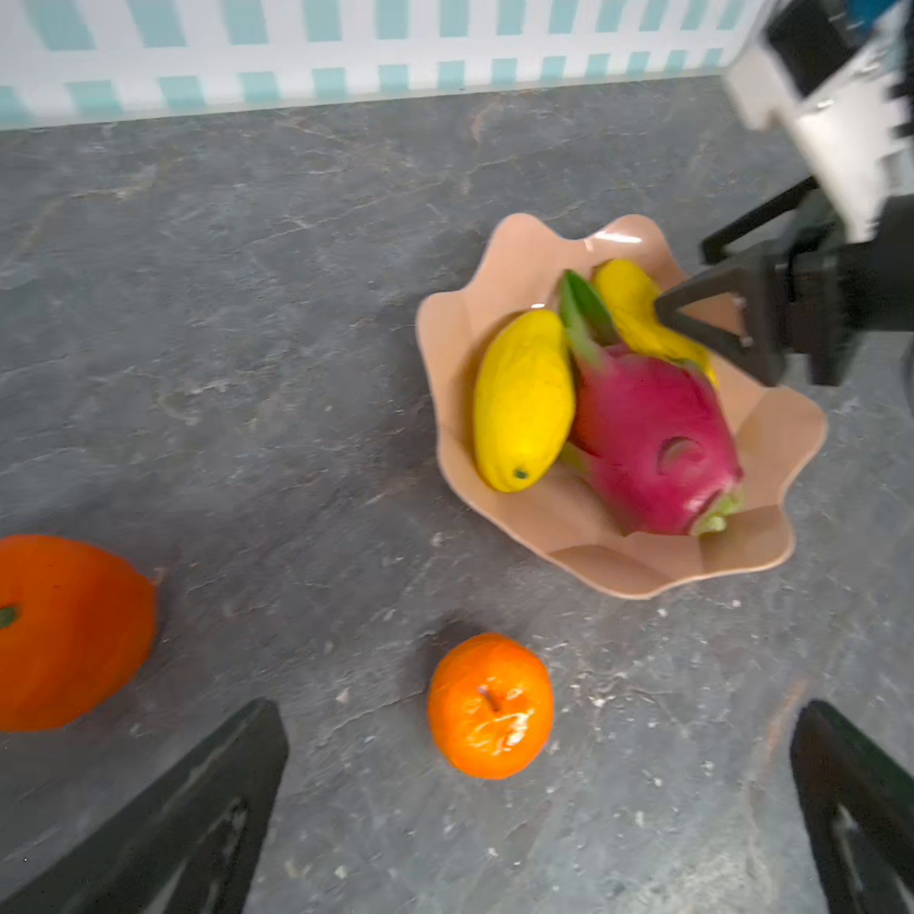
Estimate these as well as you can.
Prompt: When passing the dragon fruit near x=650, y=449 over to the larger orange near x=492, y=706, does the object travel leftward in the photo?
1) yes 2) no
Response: 1

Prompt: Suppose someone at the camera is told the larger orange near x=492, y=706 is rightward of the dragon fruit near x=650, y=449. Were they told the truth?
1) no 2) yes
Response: 1

